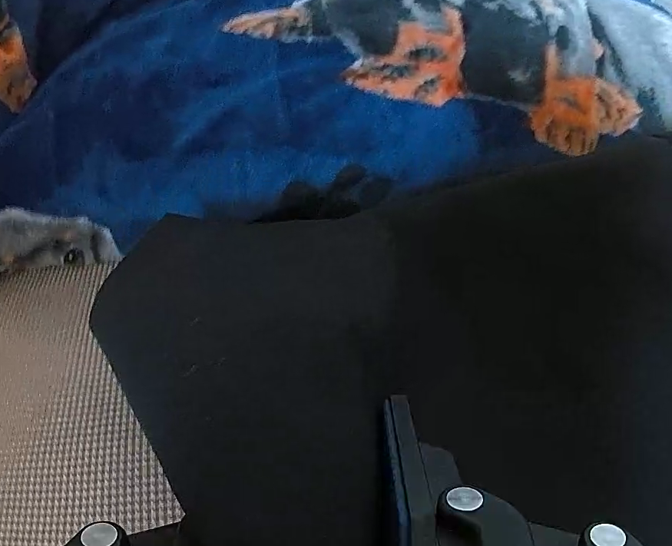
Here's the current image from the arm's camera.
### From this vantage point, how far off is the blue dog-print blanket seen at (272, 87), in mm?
206 mm

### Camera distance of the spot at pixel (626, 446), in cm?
13.1 cm

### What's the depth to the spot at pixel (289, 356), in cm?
13.3 cm

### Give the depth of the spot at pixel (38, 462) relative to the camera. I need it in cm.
15.1 cm

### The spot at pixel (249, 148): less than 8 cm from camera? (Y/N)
N

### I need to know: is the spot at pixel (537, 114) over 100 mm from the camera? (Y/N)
Y

